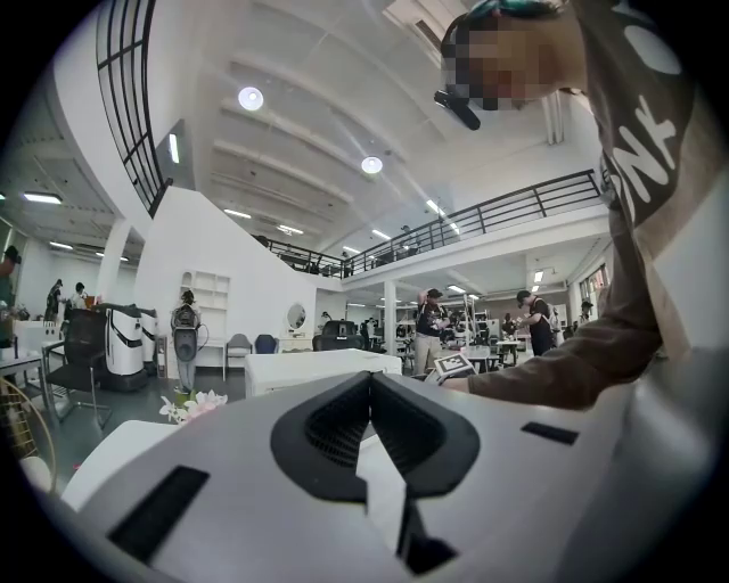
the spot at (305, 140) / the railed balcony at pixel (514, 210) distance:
4.84 m.
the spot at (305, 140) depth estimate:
3.19 m.
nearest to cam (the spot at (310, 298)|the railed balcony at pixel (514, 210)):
The railed balcony at pixel (514, 210).
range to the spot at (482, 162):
3.14 m.
